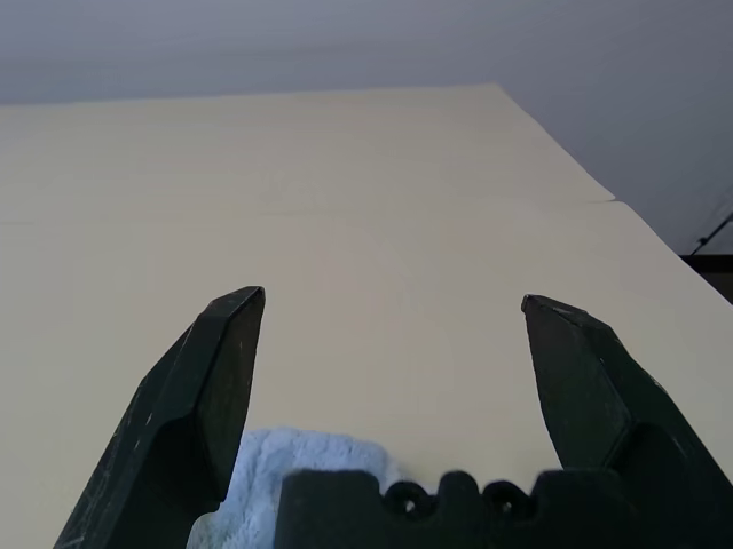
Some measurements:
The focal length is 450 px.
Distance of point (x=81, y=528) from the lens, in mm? 57 millimetres
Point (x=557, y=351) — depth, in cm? 10 centimetres
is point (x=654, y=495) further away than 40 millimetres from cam yes
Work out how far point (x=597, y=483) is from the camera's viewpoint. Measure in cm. 6 centimetres
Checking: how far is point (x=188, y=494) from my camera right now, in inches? 3 inches
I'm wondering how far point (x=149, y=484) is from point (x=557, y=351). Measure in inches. 3 inches
